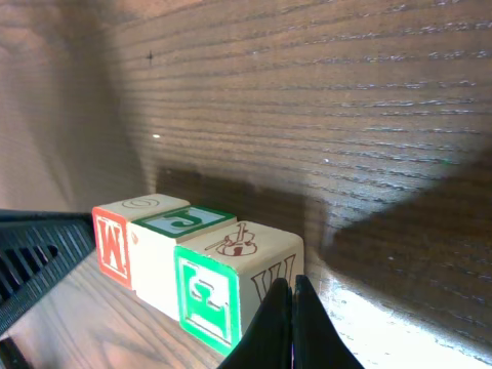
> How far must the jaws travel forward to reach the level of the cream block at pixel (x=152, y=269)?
0.02m
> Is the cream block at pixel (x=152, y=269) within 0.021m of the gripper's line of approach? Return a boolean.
false
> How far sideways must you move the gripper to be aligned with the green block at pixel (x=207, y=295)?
0.02m to the left
